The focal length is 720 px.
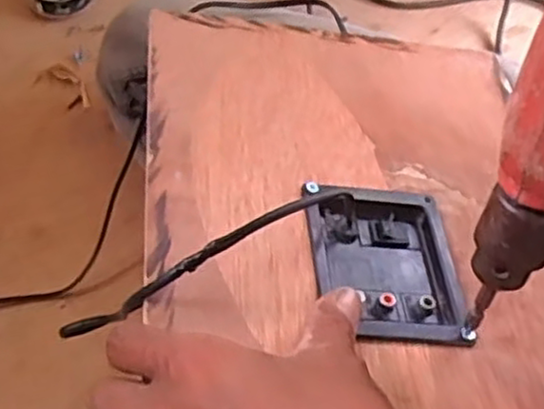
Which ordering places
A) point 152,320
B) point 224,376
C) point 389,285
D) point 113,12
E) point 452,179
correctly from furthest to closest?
point 113,12
point 452,179
point 389,285
point 152,320
point 224,376

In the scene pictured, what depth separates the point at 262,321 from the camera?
33.6cm

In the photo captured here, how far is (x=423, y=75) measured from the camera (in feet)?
1.624

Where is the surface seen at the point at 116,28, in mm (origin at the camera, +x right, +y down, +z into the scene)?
(-123, -139, 557)

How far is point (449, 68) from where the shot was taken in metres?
0.506

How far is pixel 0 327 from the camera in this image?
0.547 m

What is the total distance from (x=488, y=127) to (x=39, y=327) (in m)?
0.359

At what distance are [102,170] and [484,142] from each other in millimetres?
328

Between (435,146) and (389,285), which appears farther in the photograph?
(435,146)

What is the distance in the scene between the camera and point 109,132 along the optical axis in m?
0.646

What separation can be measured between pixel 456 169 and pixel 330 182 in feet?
0.284

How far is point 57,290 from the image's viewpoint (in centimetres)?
57.0

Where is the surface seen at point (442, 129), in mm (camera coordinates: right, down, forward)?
(106, -47, 457)

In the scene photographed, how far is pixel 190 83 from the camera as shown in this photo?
0.426 m

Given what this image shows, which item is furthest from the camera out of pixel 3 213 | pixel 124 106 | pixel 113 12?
pixel 113 12

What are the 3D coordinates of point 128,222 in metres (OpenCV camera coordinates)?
(-0.121, 0.015, 0.599)

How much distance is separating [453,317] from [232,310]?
11.4cm

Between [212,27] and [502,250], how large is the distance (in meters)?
0.248

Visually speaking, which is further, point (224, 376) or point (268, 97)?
point (268, 97)

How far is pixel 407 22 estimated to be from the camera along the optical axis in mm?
752

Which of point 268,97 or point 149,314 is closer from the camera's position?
point 149,314

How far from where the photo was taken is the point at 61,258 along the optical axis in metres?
0.586

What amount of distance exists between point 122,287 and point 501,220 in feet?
1.142
